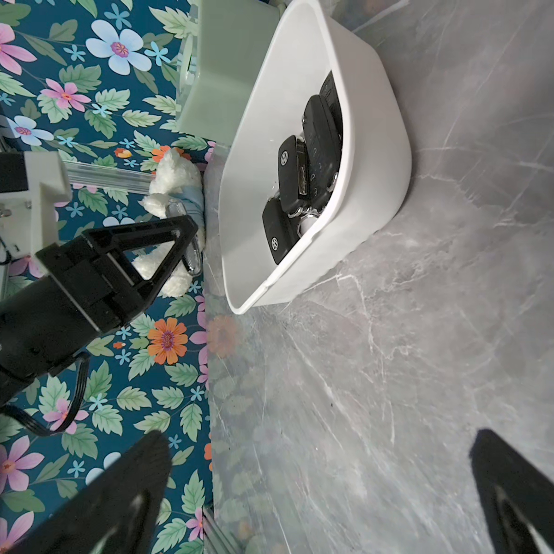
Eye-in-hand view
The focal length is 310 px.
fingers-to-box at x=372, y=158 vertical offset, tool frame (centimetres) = up by 6.3
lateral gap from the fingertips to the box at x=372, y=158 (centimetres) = right by 3.2
